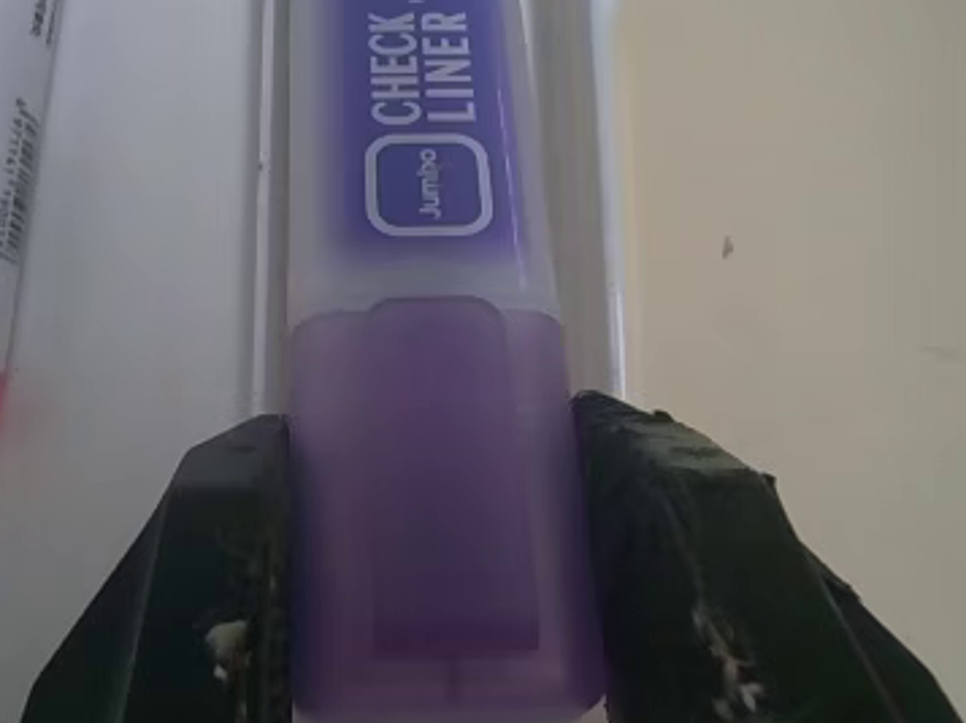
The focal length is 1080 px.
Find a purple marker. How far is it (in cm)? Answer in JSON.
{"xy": [442, 575], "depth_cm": 8.3}
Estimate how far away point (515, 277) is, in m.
0.095
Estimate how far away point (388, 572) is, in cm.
8.4
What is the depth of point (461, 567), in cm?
8.4
